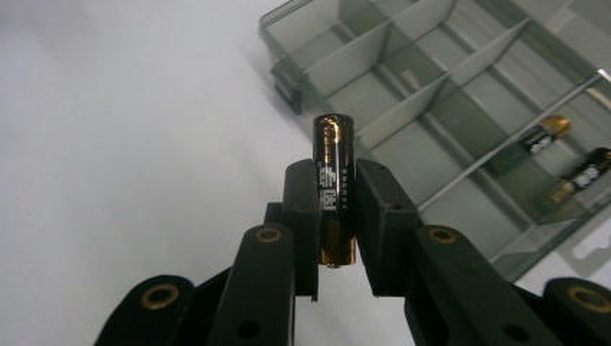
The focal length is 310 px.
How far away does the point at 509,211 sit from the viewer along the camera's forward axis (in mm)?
185

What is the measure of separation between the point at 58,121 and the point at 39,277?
10.8 cm

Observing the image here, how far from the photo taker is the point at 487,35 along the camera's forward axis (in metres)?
0.22

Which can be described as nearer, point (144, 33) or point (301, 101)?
point (301, 101)

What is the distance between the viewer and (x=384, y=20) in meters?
0.19

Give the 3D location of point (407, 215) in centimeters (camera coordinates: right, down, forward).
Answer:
(2.3, 1.0, 7.1)

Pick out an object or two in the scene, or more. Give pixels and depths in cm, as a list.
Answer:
- compartment box (433, 92): 18.3 cm

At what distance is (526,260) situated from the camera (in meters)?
0.15

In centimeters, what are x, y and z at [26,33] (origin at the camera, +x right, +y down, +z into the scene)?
(-22.4, -11.2, 25.1)

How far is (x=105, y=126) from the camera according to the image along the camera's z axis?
22.1cm

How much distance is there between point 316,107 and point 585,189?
160mm

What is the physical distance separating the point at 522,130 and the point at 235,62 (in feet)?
0.62

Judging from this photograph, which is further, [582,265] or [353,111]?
[353,111]

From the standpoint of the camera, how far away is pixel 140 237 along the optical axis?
0.20 meters

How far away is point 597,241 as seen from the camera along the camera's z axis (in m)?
0.15

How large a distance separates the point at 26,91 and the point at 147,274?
6.86 inches

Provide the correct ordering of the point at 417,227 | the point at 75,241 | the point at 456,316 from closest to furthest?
the point at 456,316 < the point at 417,227 < the point at 75,241

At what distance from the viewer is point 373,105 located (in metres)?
0.21
